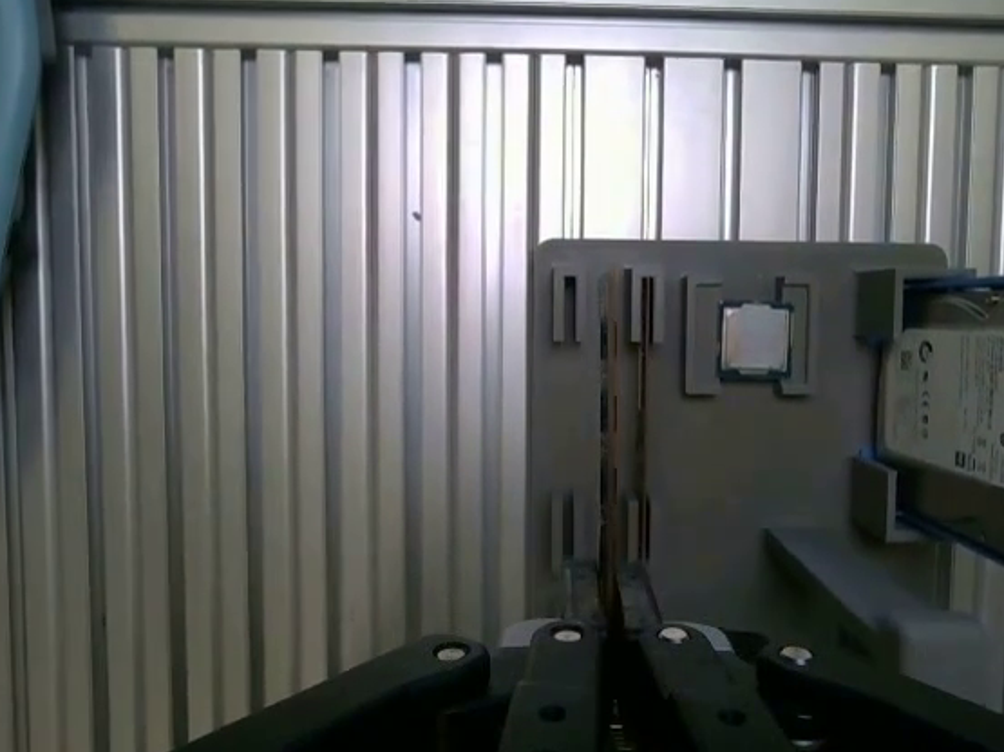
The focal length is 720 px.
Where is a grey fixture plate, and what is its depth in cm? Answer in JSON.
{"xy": [731, 478], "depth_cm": 35.6}
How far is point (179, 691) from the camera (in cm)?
36.2
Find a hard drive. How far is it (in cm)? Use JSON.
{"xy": [994, 409], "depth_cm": 26.8}
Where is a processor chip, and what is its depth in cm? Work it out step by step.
Position in the image: (757, 338)
Endpoints: (752, 377), (757, 305)
Size in the image = sqrt((757 - 752)^2 + (377 - 305)^2) = 72 px
Physical size: about 3.4 cm
Distance = focal length * physical size / size in the image = 720 * 3.4 / 72 = 34.0 cm
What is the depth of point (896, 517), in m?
0.333
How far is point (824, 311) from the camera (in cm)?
35.1
